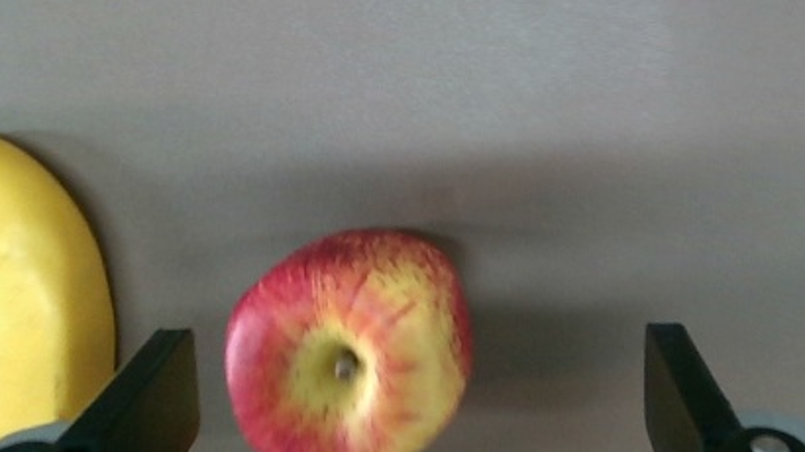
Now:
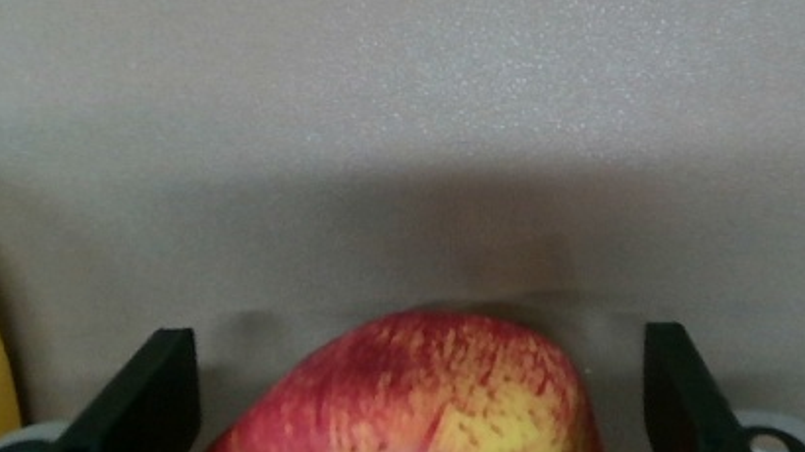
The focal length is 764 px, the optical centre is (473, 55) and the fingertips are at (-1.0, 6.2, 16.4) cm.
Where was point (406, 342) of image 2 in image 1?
[352, 241]
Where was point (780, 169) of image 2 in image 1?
[585, 150]
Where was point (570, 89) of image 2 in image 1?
[459, 98]
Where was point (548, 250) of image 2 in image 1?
[442, 196]
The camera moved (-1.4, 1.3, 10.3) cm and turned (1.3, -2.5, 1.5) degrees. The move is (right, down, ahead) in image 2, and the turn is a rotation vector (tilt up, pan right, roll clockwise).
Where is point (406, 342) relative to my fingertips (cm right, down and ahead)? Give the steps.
Same point in image 1: (352, 241)
Lens distortion: small
Corrected for the turn = (352, 241) rotated by (-1.3, 2.5, -1.5) degrees = (390, 261)
Shift in y = 261 − 342 = -81 px
Pixels from centre = 261 − 55 = 206 px
Depth = (focal length × move down − pixels from centre × move ahead) / shift = (764 × 1.3 − 206 × 10.3) / (-81) = (993.2 − 2121.8) / (-81) = -1128.6 / (-81) = 13.9 cm
Right of the camera = (x − centre x) × depth / focal length = (406 − 473) × 13.9 / 764 = -1.2 cm
Down from the camera = (y − centre y) × depth / focal length = (342 − 55) × 13.9 / 764 = 5.2 cm
Offset = (right, down, depth) − fingertips = (-1.2, 5.2, 13.9) − (-1.0, 6.2, 16.4) = (-0.2, -1.0, -2.5) cm
Would the fingertips close on that exact spot? maybe
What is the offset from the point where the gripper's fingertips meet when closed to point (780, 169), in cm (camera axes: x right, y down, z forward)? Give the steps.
Same point in image 1: (585, 150)
Lens distortion: small
Corrected for the turn = (585, 150) rotated by (-1.3, 2.5, -1.5) degrees = (622, 165)
Shift in x = 622 − 780 = -158 px
Pixels from centre = 622 − 473 = 149 px
Depth = (focal length × move right − pixels from centre × move ahead) / shift = (764 × (-1.4) − 149 × 10.3) / (-158) = (-1069.6 − 1534.7) / (-158) = -2604.3 / (-158) = 16.5 cm
Right of the camera = (x − centre x) × depth / focal length = (780 − 473) × 16.5 / 764 = 6.6 cm
Down from the camera = (y − centre y) × depth / focal length = (169 − 55) × 16.5 / 764 = 2.5 cm
Offset = (right, down, depth) − fingertips = (6.6, 2.5, 16.5) − (-1.0, 6.2, 16.4) = (7.6, -3.7, 0.1) cm
Would the fingertips close on that exact spot? no
